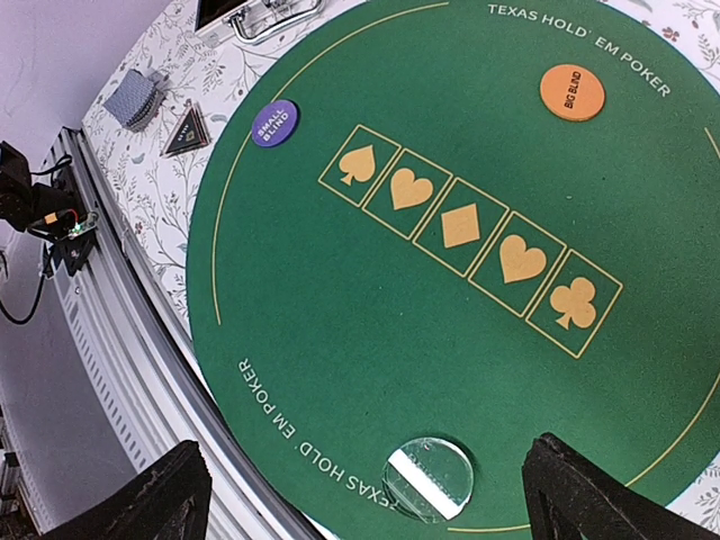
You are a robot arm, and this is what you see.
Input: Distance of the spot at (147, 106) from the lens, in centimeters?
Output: 38.0 centimeters or so.
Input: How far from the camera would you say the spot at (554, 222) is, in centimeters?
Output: The depth is 22.5 centimeters.
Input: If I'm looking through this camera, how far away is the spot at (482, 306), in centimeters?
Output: 23.4 centimeters or so.
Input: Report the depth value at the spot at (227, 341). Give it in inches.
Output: I'd say 11.7 inches.
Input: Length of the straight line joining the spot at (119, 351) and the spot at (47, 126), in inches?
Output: My estimate is 18.6 inches.
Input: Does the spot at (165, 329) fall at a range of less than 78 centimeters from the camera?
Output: yes
